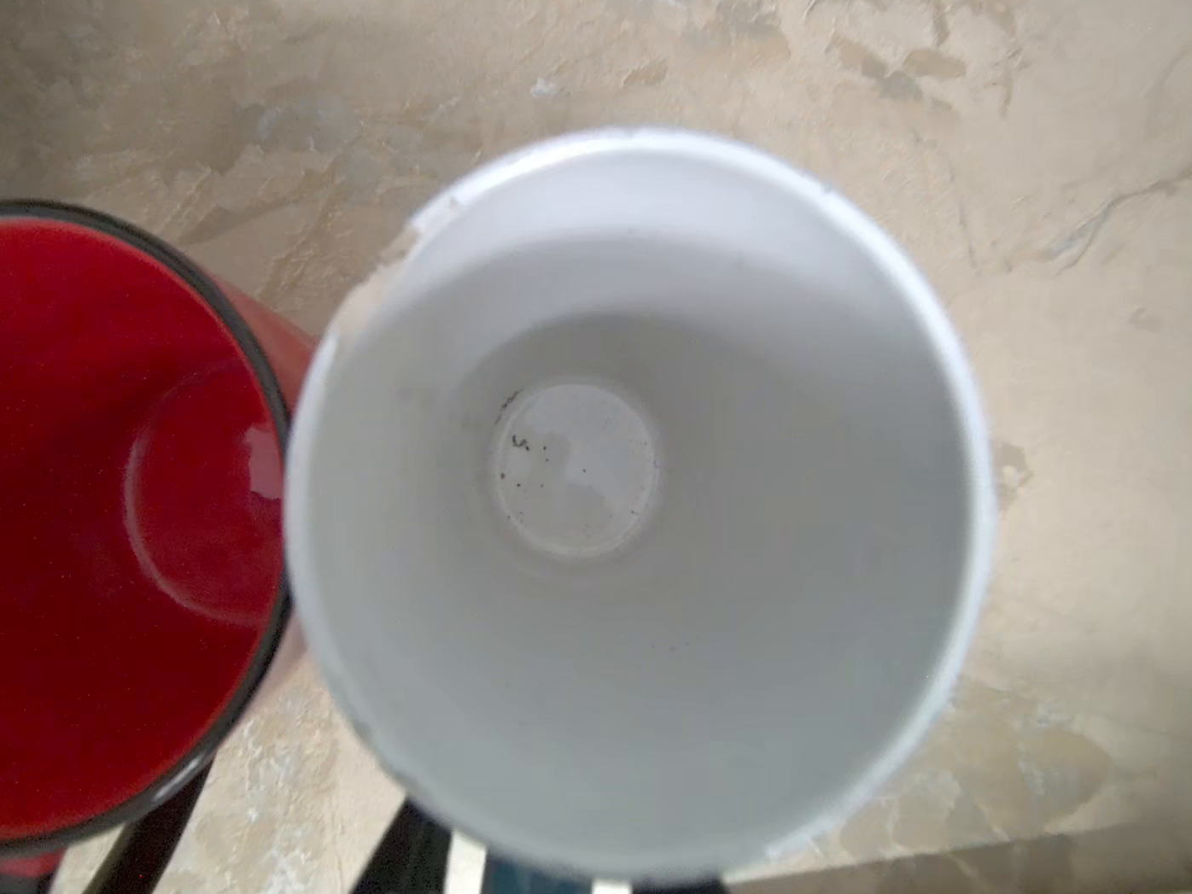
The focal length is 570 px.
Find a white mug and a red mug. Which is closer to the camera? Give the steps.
White mug: pixel (638, 503), depth: about 16.2 cm
Red mug: pixel (80, 680), depth: about 11.7 cm
Depths: 11.7 < 16.2
Closer to the camera: red mug
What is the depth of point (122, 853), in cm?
11.3
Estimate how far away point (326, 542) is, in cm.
6.9
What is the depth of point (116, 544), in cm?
15.3
